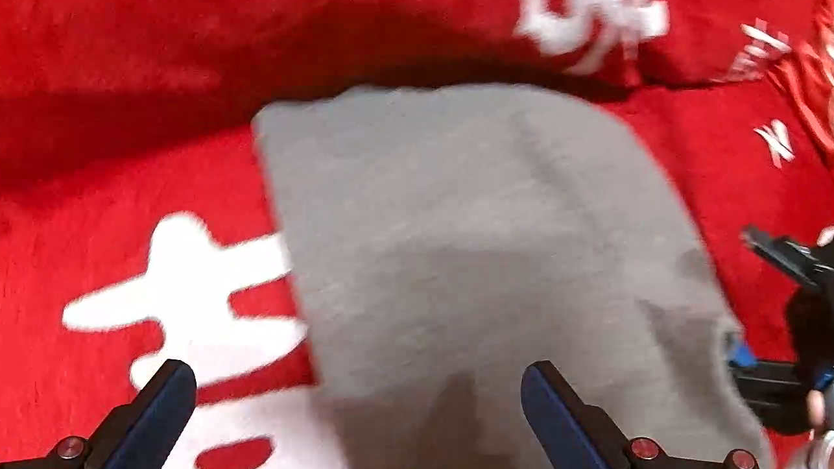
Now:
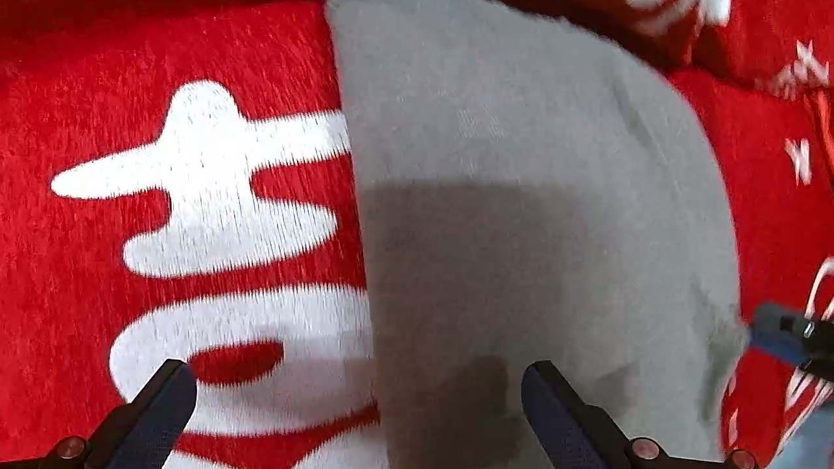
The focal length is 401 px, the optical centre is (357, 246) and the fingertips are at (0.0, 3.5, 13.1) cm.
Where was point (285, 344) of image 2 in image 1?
[275, 439]
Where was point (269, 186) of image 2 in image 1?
[244, 304]
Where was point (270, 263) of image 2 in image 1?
[253, 371]
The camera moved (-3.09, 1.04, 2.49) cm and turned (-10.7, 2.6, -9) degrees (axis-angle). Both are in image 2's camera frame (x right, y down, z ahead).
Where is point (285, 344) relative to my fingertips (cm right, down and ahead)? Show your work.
In image 1: (275, 439)
Lens distortion: too large to triangulate
Depth by eye ≈ 17.2 cm
Right of the camera ≈ -3.2 cm
Down from the camera ≈ 4.4 cm
From the fingertips = (right, down, depth) − fingertips = (-3.2, 4.4, 17.2) − (0.0, 3.5, 13.1) = (-3.2, 0.9, 4.1) cm
Between the fingers? no
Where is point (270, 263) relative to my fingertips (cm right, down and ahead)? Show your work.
In image 1: (253, 371)
Lens distortion: too large to triangulate
Depth by eye ≈ 17.6 cm
Right of the camera = (x − centre x) × depth ÷ focal length = (270 − 357) × 17.6 ÷ 401 = -3.8 cm
Down from the camera = (y − centre y) × depth ÷ focal length = (263 − 246) × 17.6 ÷ 401 = 0.7 cm
From the fingertips = (right, down, depth) − fingertips = (-3.8, 0.7, 17.6) − (0.0, 3.5, 13.1) = (-3.8, -2.8, 4.5) cm
Between the fingers? no
